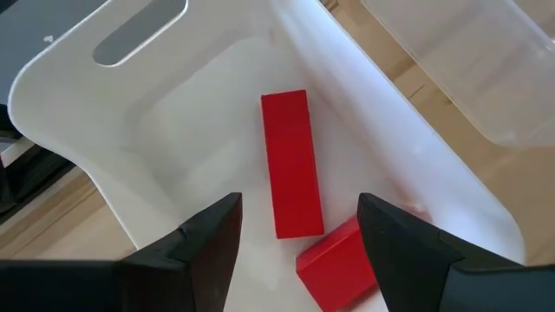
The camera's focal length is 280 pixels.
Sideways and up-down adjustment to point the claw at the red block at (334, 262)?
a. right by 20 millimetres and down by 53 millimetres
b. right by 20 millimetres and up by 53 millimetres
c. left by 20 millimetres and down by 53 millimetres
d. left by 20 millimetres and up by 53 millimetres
a.
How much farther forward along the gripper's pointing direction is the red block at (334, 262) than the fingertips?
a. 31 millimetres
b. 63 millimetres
a.
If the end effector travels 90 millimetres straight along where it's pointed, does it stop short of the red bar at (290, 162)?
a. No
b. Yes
a.
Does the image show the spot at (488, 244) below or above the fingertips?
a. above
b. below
b.
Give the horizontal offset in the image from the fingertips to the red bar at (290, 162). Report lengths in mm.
Left by 3 millimetres
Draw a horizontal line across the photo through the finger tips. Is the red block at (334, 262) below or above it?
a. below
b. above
a.
